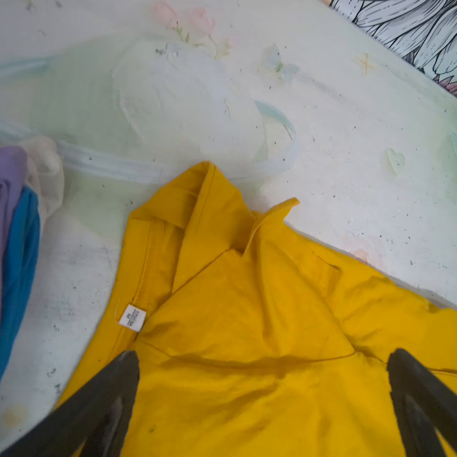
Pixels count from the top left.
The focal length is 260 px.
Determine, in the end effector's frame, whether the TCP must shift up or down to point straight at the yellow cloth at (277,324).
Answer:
Down.
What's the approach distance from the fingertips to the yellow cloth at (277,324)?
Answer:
~10.8 cm.
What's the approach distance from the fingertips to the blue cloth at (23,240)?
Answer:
~7.0 cm.
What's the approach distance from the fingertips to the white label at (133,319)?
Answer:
~8.1 cm.
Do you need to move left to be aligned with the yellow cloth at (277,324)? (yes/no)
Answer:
No.
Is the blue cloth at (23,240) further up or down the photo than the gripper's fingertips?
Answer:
Up.
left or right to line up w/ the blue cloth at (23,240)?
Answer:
Left.
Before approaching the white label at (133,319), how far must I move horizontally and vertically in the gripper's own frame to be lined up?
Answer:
Left by 9.7 cm, down by 6.2 cm.
